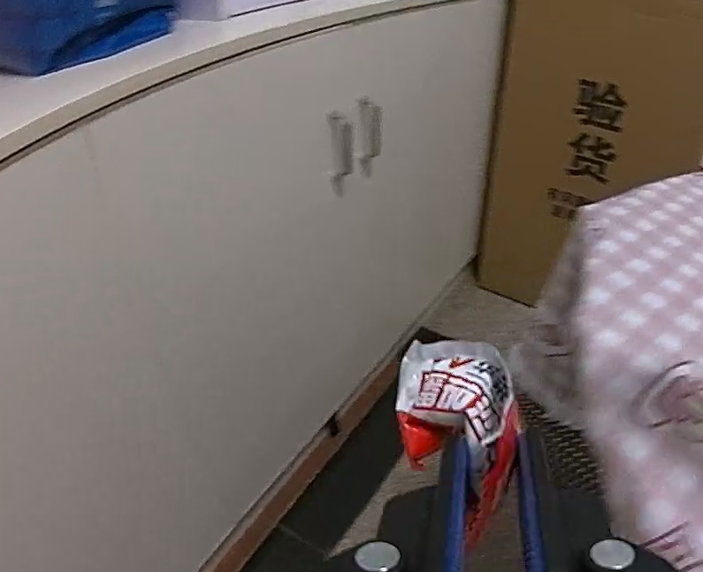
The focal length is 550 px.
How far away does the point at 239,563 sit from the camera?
0.85 m

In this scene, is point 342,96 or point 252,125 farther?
point 342,96

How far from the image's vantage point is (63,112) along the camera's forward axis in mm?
402

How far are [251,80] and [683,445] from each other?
54.3cm

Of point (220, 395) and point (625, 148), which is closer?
point (220, 395)

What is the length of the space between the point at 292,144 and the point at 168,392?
334 mm

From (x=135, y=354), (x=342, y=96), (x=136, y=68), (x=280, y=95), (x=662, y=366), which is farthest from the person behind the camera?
(x=342, y=96)

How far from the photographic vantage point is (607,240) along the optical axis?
320mm

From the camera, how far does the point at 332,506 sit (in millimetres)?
940

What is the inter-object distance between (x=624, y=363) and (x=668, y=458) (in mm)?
57

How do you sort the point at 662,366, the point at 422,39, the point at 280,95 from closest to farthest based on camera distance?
the point at 662,366 → the point at 280,95 → the point at 422,39

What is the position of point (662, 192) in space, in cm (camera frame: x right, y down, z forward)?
(24.0, -7.7, 37.1)

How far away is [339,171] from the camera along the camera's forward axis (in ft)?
2.53

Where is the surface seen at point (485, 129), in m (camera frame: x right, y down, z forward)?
(0.282, -0.347, 1.138)

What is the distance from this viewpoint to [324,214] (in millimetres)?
781

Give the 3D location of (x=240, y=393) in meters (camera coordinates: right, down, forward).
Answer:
(-0.162, 0.147, 0.751)

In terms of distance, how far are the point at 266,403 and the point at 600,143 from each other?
2.669ft

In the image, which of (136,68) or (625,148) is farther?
(625,148)

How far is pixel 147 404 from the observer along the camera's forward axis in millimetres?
599

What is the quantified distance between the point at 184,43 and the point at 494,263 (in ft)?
3.27

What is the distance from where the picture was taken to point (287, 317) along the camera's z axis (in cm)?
79.3

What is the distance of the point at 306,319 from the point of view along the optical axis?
83.6cm

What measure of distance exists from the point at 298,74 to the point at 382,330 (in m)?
0.58
